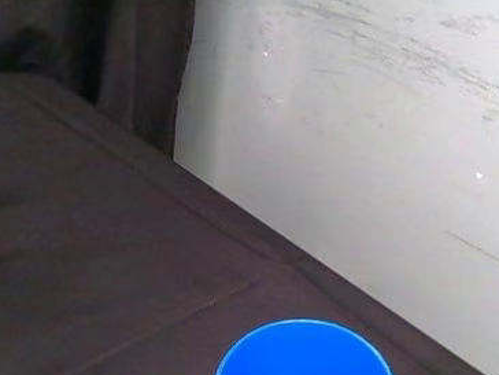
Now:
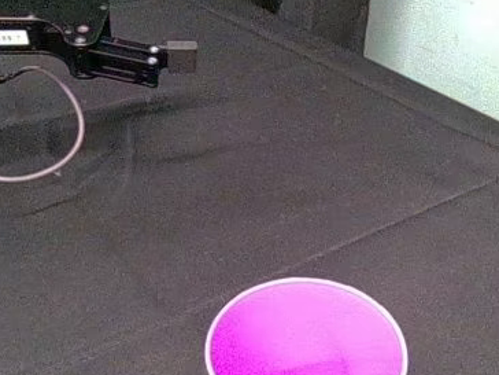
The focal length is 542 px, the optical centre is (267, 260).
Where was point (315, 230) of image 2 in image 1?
[87, 340]
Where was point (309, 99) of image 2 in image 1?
[104, 201]
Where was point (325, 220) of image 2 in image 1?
[97, 330]
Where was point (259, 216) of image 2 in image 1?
[37, 327]
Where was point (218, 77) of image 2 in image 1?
[21, 174]
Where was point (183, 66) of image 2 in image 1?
out of view
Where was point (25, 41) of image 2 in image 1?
out of view
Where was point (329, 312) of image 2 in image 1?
out of view
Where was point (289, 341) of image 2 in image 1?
out of view
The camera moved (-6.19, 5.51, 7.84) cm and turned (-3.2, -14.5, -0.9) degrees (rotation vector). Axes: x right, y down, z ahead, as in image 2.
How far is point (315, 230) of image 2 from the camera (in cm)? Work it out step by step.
Match in image 1: (87, 340)
Lens distortion: small
Without the rotation = (87, 340) rotated by (3.2, 14.5, 0.9) degrees = (230, 304)
Disparity in x = 230 − 315 = -85 px
Pixels from centre = 230 − 267 = -37 px
Depth = (focal length × move right − pixels from centre × move ahead) / disparity = (542 × (-6.19) − (-37) × 7.84) / (-85) = (-3354.98 − (-290.08)) / (-85) = -3064.9 / (-85) = 36.1 cm
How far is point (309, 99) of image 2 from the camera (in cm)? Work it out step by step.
Match in image 1: (104, 201)
Lens distortion: small
Without the rotation = (104, 201) rotated by (3.2, 14.5, 0.9) degrees = (246, 172)
Disparity in y = 172 − 99 = 73 px
Pixels from centre = 172 − 260 = -88 px
Depth = (focal length × move down − pixels from centre × move ahead) / disparity = (542 × 5.51 − (-88) × 7.84) / 73 = (2986.42 − (-689.92)) / 73 = 3676.34 / 73 = 50.4 cm
